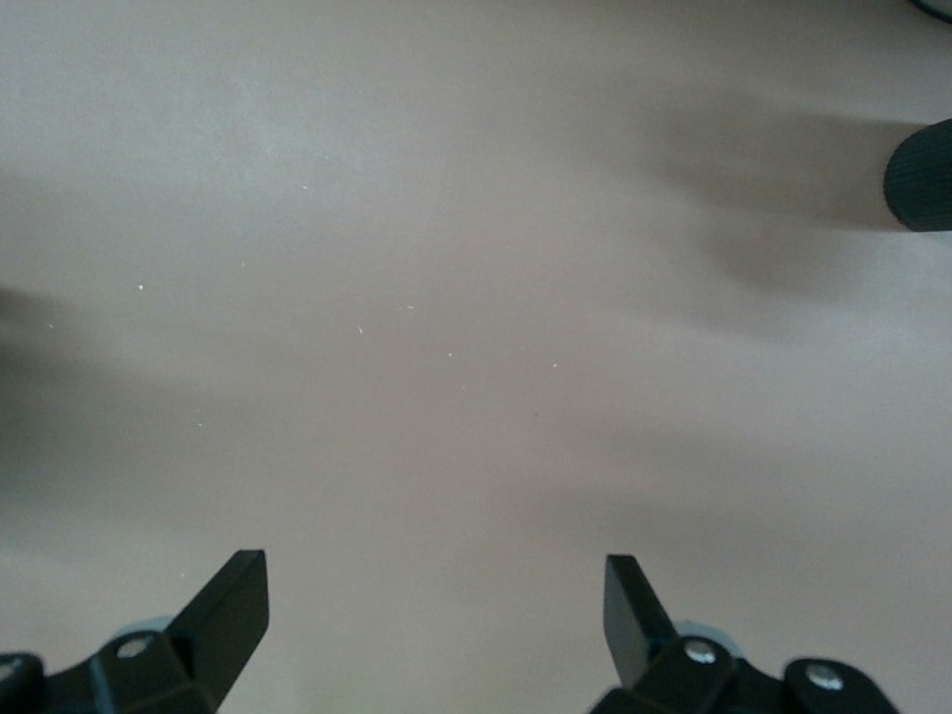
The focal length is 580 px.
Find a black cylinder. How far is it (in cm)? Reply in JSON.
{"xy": [917, 185], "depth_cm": 47.6}
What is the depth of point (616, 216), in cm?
53.4
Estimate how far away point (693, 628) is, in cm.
59.5
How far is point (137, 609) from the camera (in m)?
0.618
